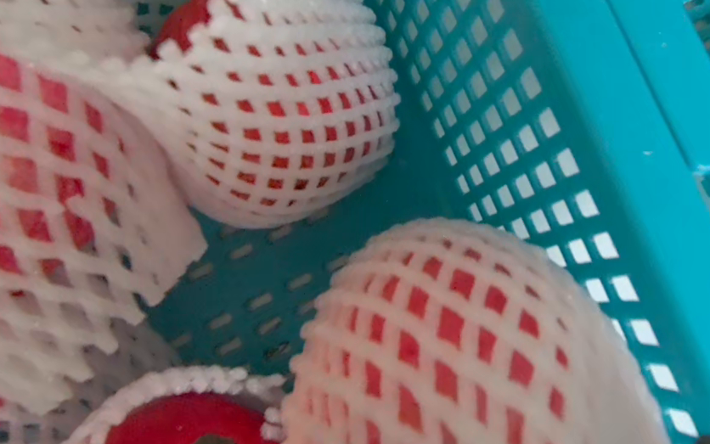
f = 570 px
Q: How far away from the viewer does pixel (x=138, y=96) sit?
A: 5.2 inches
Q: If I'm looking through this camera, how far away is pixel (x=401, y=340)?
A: 4.1 inches
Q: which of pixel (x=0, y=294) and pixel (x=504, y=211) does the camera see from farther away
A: pixel (x=504, y=211)
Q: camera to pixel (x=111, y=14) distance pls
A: 5.6 inches
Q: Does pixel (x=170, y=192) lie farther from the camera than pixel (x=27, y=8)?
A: yes
